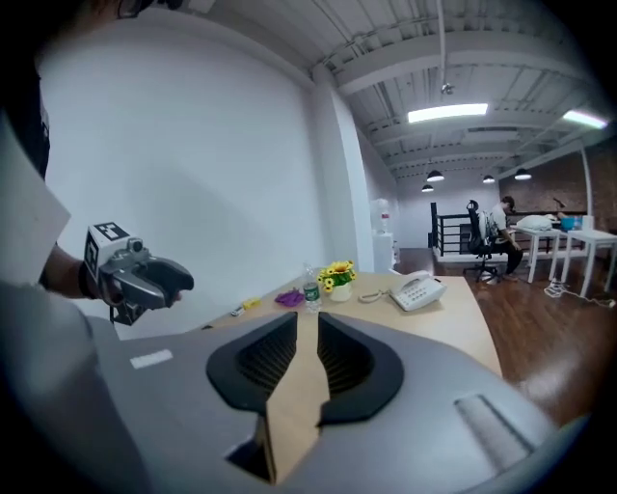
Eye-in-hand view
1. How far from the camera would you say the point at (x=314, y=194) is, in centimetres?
123.4 cm
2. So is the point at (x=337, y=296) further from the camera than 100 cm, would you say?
No
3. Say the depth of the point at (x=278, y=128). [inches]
35.8 in
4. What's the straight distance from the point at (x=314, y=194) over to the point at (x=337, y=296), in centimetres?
90.3 cm
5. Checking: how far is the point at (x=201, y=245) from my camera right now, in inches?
22.7 in
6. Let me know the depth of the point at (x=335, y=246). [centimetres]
137.7 cm
